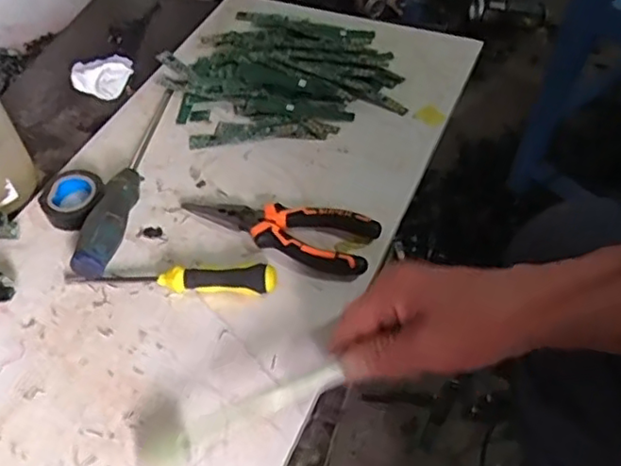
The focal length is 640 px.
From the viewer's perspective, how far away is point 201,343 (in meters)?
0.445

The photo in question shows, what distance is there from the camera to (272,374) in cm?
42.8

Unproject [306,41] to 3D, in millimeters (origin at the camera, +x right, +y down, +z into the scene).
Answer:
(-4, -189, 632)

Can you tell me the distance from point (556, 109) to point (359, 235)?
0.679 meters

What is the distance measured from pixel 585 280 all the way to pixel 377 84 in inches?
12.70

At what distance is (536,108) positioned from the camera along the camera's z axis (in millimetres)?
1087

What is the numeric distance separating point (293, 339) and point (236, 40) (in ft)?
1.164

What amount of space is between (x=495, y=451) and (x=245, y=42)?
0.577 metres

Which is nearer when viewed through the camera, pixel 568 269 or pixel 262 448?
pixel 568 269

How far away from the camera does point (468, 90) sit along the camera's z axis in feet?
3.852

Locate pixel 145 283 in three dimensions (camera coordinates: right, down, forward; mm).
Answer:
(-123, 38, 479)

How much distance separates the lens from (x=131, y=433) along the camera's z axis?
0.403 meters

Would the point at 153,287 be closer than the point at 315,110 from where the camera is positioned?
Yes

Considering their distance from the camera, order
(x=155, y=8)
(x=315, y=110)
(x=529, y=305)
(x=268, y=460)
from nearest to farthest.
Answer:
(x=529, y=305)
(x=268, y=460)
(x=315, y=110)
(x=155, y=8)

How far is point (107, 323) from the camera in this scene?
45.8 centimetres

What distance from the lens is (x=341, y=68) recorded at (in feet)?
1.998

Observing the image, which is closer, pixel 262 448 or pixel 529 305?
pixel 529 305

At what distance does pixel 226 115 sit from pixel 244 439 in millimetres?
312

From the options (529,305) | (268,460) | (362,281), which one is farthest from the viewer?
(362,281)

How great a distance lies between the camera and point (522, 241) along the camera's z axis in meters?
0.446

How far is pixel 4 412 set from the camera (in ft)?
1.361

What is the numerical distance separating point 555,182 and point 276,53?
1.664 ft

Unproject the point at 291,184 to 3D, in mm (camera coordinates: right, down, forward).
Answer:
(-16, -41, 539)
